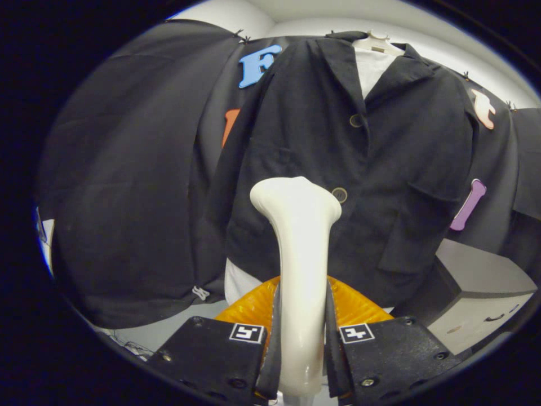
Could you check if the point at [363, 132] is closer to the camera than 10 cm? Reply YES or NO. NO
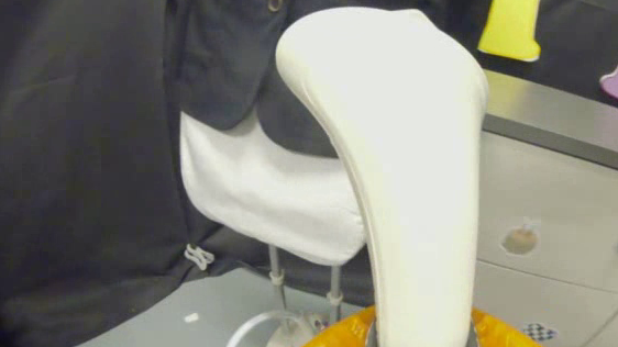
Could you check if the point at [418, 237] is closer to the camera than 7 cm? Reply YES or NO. NO
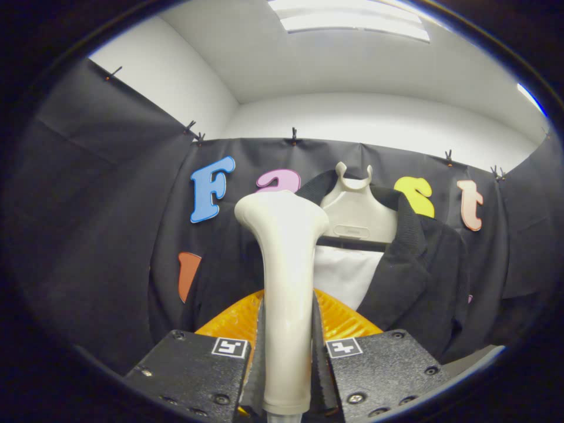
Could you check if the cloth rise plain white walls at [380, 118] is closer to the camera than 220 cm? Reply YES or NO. YES
